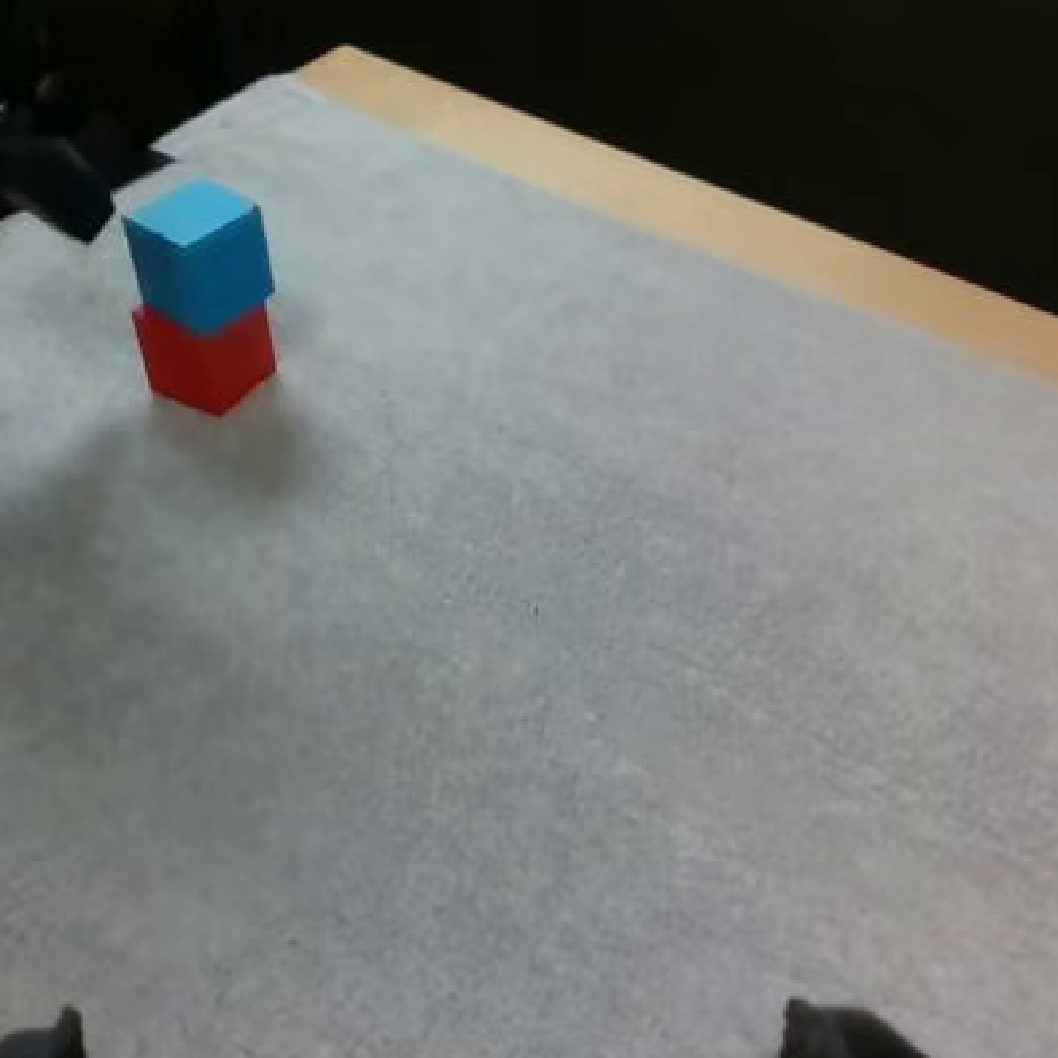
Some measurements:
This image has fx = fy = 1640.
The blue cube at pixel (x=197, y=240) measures 2 inches across.
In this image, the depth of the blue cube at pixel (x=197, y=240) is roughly 24 inches.
